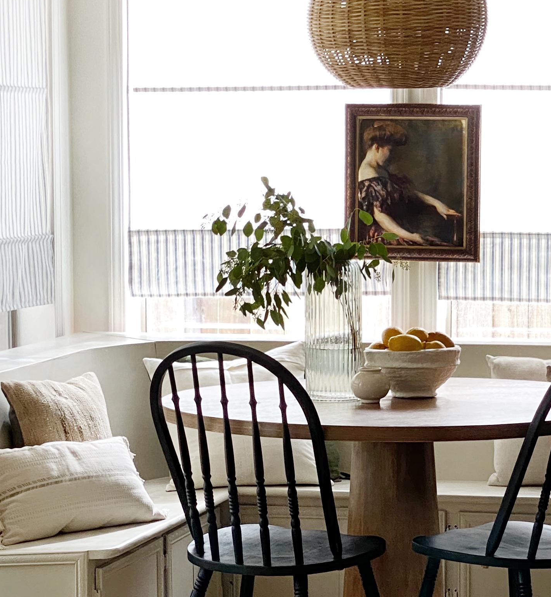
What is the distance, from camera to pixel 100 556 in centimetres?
395

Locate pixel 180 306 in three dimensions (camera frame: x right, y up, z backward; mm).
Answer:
(-331, -27, -5547)

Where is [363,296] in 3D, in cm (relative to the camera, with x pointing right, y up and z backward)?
(30, 1, -528)

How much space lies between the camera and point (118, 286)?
18.2 feet

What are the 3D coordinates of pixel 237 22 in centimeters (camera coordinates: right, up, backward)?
(-13, 94, -541)

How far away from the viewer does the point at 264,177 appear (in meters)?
3.86

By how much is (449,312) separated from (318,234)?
1.70 feet

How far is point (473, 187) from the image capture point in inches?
204

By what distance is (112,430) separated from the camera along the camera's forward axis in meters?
5.04

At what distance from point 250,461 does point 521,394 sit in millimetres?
972

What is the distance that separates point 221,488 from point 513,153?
152cm

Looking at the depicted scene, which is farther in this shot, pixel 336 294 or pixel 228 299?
pixel 228 299

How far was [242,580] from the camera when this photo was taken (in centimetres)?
431

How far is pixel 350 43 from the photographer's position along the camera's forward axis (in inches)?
153

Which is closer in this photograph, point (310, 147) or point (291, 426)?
point (291, 426)

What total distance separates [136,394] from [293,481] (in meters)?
1.78

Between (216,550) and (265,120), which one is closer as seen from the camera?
(216,550)

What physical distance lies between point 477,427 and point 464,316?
178cm

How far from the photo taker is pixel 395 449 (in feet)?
13.0

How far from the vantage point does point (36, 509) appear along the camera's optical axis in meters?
4.10

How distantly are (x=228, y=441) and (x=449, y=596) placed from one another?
1.24 meters
